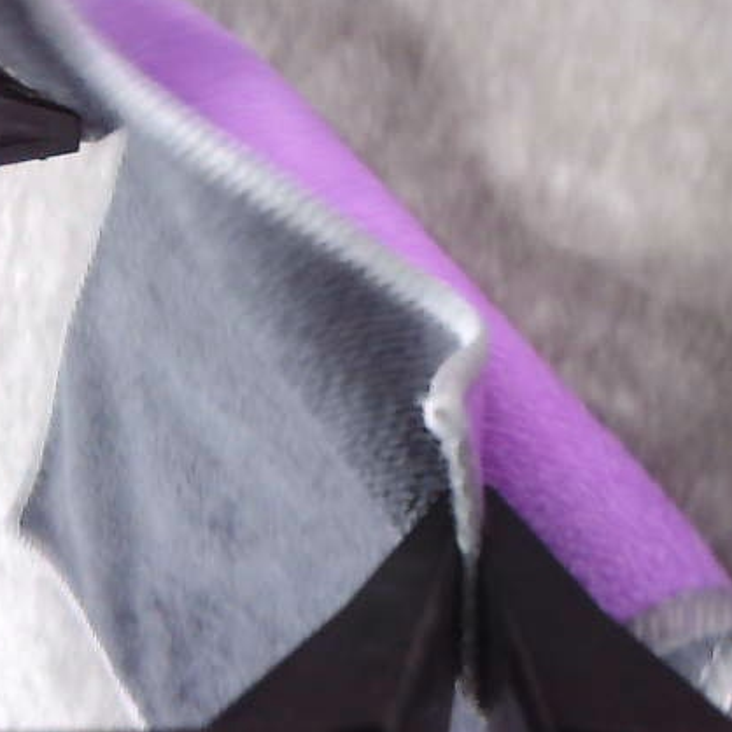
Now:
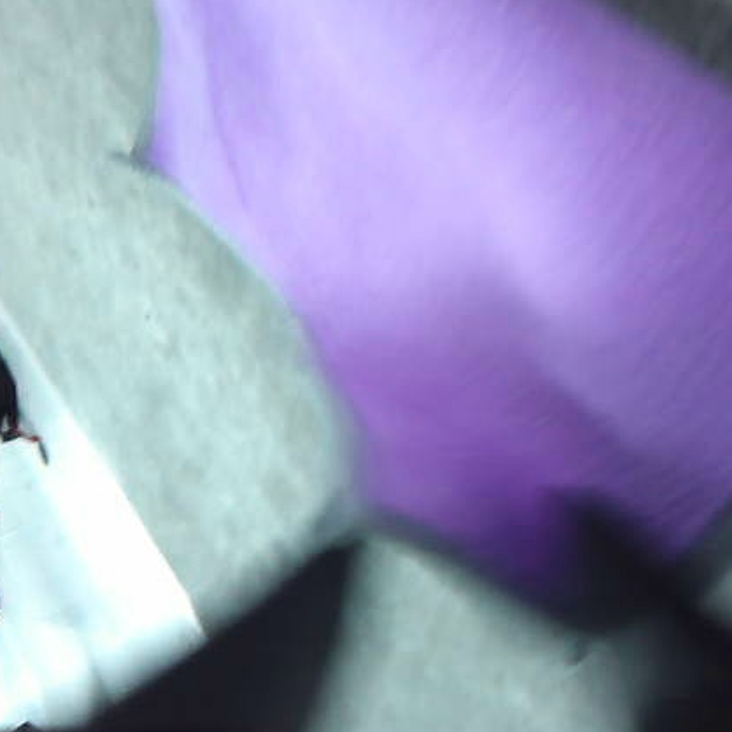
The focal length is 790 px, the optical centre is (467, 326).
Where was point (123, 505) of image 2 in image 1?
out of view
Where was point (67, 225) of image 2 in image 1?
out of view
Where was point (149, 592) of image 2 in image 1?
out of view
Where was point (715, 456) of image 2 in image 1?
out of view
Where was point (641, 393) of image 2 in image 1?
out of view
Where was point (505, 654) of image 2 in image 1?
out of view
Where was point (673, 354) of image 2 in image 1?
out of view
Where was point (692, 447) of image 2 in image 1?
out of view
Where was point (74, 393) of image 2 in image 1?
out of view
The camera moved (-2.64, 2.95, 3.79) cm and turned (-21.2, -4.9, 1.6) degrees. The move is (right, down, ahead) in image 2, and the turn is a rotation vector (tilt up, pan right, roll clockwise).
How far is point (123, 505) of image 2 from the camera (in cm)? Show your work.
Same point in image 1: out of view, so can't triangulate
Depth by eye ≈ 41.1 cm
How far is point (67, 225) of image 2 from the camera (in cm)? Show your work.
Same point in image 1: out of view, so can't triangulate
Depth by eye ≈ 36.4 cm
